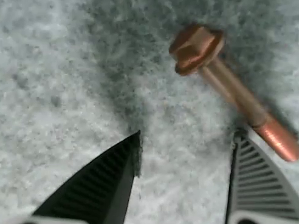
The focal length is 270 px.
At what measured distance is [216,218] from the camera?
0.490 ft

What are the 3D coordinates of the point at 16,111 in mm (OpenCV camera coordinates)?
(-60, 0, 122)

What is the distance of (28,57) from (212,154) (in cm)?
9.2

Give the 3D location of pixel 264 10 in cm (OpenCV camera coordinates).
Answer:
(4.3, -3.8, 10.2)

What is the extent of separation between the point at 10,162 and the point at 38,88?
0.04m

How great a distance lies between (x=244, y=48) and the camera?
10.8 cm

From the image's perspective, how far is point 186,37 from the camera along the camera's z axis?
103mm

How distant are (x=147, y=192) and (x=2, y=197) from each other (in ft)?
0.25

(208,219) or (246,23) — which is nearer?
(246,23)

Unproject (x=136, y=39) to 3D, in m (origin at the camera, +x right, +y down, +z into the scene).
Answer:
(-0.005, -0.029, 0.107)

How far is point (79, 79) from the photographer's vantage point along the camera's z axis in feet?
0.38

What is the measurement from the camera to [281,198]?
0.286 ft

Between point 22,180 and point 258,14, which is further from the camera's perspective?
point 22,180

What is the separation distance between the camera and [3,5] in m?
0.10

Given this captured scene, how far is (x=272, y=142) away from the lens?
4.72 inches

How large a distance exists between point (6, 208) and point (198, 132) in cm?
11.0

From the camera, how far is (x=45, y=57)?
0.364 feet

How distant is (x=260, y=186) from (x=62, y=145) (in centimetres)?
8.7

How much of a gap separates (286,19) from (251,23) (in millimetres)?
13

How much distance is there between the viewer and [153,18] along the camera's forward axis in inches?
4.09

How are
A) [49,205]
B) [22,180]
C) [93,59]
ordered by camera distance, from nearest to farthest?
[49,205]
[93,59]
[22,180]

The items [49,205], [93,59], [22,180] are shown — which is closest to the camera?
[49,205]

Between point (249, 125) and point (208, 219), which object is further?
point (208, 219)
